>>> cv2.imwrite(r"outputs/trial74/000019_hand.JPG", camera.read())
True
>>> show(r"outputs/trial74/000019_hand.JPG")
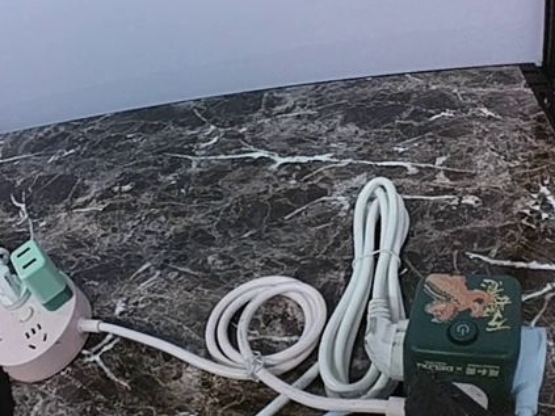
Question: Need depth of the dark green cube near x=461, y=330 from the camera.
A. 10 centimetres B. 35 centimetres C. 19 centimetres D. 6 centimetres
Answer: C

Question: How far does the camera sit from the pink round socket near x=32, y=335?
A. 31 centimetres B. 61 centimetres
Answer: A

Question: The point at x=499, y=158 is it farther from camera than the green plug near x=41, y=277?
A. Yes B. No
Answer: A

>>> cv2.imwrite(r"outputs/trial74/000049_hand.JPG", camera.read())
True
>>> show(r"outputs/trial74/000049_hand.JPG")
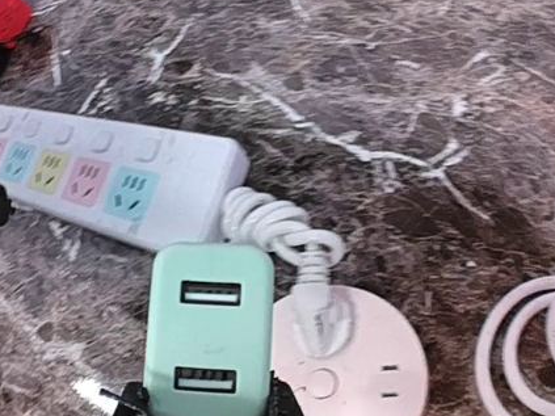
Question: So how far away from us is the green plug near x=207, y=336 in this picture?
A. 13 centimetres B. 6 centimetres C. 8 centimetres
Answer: C

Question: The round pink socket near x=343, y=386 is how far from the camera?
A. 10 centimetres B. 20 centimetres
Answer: B

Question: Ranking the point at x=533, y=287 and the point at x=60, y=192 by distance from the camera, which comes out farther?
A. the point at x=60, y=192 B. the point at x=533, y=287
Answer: A

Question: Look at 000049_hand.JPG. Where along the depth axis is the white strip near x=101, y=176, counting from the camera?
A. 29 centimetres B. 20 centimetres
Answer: A

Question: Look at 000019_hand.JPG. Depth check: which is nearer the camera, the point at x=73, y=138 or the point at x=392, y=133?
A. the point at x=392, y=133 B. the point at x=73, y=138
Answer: A

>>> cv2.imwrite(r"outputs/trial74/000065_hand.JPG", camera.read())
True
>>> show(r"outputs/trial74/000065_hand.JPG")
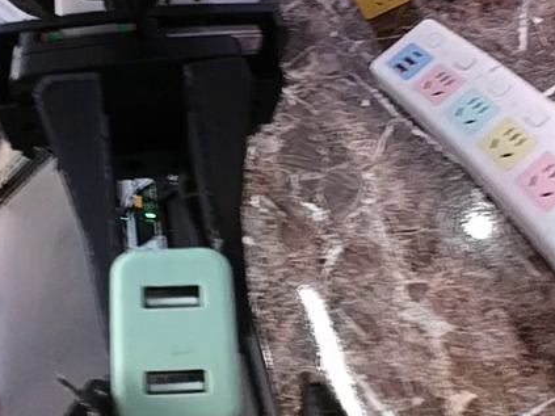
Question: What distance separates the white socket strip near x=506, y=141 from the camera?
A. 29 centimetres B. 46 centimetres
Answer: A

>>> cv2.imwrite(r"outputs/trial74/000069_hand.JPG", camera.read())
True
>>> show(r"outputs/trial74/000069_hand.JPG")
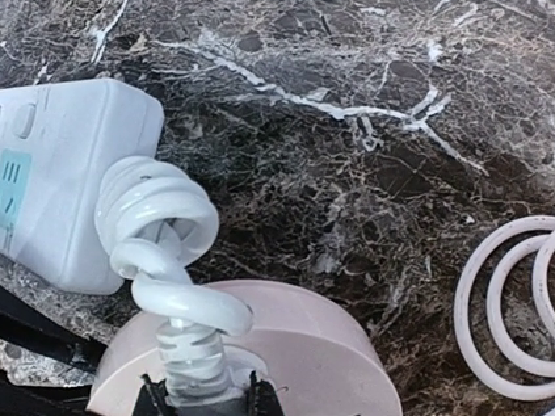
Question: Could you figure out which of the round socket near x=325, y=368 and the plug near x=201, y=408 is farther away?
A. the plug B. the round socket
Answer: B

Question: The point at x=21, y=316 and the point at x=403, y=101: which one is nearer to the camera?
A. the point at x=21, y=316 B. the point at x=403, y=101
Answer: A

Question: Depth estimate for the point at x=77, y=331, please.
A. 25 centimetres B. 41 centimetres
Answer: A

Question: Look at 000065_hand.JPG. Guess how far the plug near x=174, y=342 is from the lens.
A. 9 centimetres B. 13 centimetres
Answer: A

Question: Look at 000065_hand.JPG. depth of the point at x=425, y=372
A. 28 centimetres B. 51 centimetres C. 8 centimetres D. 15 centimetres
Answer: A

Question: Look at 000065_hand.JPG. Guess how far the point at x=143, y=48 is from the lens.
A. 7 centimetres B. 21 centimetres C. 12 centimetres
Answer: C

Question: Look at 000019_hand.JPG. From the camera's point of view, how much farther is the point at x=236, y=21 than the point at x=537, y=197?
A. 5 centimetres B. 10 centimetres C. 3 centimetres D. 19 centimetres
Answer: D

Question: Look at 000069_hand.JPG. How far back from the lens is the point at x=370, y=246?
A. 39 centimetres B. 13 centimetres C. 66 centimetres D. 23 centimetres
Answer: D

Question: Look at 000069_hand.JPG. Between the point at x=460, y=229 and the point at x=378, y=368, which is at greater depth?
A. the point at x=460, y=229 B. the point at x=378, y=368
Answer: A

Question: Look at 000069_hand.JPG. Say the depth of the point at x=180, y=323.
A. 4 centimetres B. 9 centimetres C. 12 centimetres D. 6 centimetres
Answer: B

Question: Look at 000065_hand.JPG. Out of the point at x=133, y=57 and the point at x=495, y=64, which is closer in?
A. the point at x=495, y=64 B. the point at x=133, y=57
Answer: B

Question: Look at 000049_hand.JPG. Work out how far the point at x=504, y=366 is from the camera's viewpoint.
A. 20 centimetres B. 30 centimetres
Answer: A

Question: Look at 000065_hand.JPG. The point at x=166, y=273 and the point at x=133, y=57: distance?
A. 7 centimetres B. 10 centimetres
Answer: A

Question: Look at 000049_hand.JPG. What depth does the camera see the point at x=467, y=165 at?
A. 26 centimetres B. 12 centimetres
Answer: A

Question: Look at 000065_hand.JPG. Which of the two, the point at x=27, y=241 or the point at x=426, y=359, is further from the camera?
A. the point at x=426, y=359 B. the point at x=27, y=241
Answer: B

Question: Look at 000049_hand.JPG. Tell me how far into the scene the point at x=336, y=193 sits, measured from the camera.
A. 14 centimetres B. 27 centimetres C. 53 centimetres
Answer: B

